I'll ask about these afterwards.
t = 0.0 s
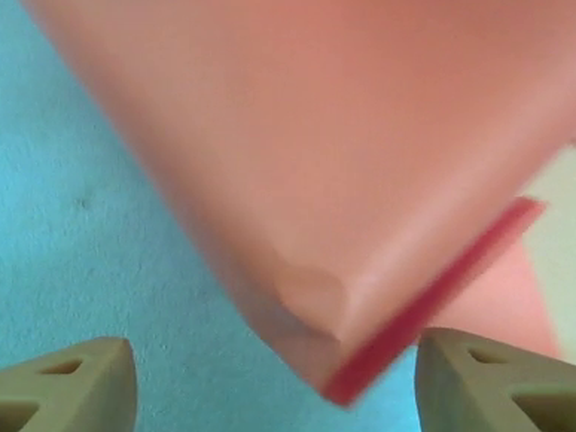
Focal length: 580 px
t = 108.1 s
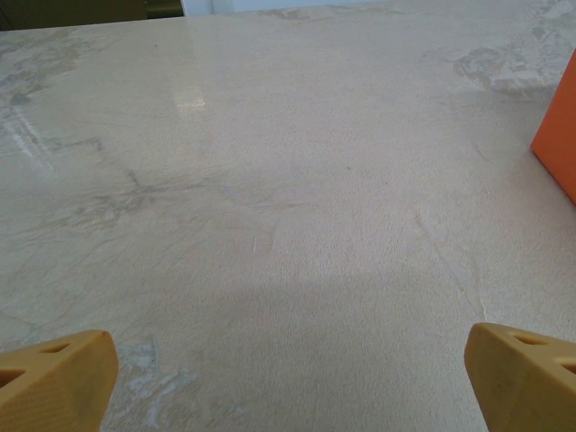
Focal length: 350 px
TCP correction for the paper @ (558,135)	0.158 meters to the right and 0.024 meters up
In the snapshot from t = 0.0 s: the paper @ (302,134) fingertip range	0.039 meters
